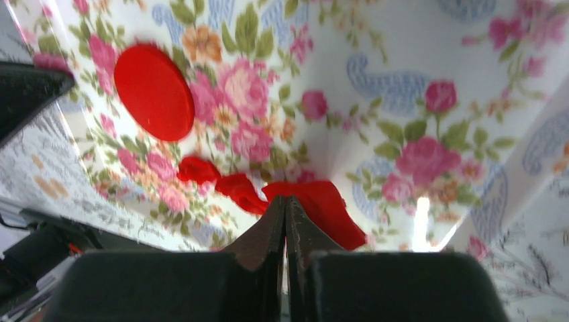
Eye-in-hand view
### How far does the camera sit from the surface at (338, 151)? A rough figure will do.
I'd estimate 15 cm.

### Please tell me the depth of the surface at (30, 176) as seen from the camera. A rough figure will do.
38 cm.

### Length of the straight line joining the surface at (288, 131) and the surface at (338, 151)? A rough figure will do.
I'd say 3 cm.

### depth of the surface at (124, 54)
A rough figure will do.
I'd estimate 17 cm.

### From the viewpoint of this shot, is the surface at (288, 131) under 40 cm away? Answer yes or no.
Yes

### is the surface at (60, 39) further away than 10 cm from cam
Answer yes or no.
Yes

